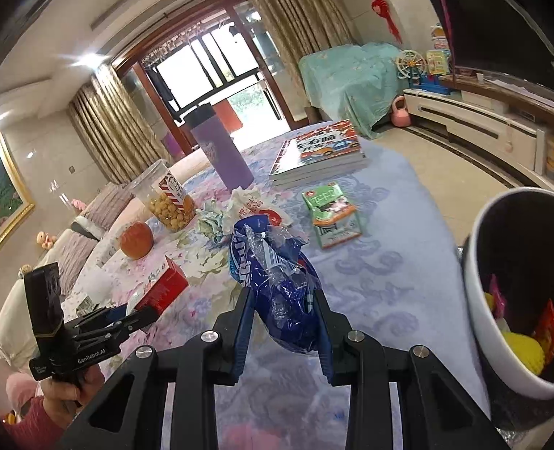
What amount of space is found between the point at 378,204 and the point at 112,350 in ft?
1.02

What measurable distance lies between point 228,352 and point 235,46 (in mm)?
3983

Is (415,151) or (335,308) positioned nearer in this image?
(335,308)

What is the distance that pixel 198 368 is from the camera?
0.187 ft

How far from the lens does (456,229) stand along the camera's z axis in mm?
649

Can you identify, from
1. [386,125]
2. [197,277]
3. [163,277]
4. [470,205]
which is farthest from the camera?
[386,125]

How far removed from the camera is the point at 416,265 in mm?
160

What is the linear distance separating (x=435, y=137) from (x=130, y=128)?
9.457ft

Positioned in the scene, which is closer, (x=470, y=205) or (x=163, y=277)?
(x=163, y=277)

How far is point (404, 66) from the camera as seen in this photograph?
3.660 ft

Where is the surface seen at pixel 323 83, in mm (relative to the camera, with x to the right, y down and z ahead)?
(394, -1233, 1618)

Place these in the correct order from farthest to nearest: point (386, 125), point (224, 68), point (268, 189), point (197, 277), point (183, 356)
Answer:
point (224, 68) > point (386, 125) > point (268, 189) > point (197, 277) > point (183, 356)

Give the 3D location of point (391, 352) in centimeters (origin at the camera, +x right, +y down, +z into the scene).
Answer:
(4.3, 4.8, 6.6)

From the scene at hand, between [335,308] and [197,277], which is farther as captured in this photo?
[197,277]

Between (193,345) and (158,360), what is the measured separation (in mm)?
16

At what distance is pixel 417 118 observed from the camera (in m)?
1.29

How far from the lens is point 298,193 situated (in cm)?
33.9

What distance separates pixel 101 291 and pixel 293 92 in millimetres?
2485

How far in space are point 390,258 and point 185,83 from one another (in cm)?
396.4

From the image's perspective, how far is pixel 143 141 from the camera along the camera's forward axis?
208.1cm

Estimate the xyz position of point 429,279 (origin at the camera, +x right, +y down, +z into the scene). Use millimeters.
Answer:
(122, 42, 145)

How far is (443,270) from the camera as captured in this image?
0.468 ft

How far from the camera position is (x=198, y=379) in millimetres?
52
